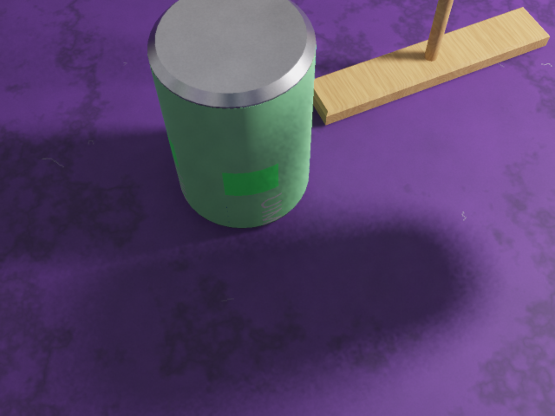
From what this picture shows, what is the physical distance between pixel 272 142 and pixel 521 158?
0.169 m

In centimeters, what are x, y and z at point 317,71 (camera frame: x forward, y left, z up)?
(41.7, -2.6, 8.8)

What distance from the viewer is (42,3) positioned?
45.3 cm

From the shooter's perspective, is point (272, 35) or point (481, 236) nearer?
point (272, 35)

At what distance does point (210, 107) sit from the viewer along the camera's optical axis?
267mm

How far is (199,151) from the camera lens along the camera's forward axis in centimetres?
29.9

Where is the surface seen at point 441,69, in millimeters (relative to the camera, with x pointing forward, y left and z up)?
(401, -101, 85)

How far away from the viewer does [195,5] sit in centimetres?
29.1

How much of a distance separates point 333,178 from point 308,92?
9.3 cm

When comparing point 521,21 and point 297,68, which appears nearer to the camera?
point 297,68

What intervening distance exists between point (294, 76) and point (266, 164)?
0.164ft

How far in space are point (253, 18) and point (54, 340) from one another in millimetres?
185

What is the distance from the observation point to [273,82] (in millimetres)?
267

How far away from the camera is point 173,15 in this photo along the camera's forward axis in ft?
0.946

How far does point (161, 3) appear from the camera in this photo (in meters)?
0.451

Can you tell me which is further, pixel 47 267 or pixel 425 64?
pixel 425 64

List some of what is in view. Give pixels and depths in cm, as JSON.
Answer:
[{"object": "can", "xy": [237, 105], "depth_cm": 26.6}]

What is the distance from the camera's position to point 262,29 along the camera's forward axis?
28.3 cm
